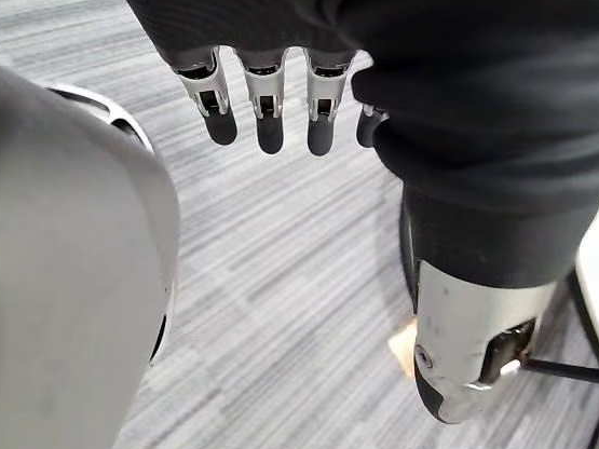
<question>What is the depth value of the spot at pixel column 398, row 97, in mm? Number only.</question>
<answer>61</answer>
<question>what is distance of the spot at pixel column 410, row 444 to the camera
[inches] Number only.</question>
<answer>29</answer>
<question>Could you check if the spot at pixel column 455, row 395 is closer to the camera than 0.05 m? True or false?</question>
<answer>false</answer>
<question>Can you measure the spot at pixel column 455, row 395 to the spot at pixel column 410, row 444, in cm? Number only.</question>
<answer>80</answer>
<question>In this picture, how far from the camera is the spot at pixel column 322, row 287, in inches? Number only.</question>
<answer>28</answer>
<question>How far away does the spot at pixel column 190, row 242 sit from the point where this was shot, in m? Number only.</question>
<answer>0.60</answer>
